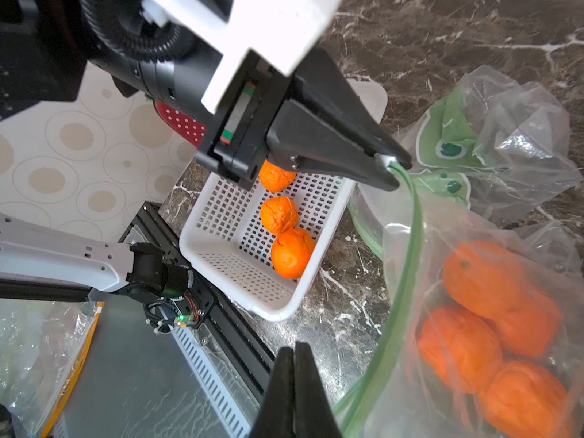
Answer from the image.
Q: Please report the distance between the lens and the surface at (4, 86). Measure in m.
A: around 0.128 m
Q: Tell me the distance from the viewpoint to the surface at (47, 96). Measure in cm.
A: around 13.7 cm
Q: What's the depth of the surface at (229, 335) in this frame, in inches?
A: around 17.9 in
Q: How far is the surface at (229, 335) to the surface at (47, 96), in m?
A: around 0.412 m
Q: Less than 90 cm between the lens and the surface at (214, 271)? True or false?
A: true
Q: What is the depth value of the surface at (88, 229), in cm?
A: around 64.9 cm
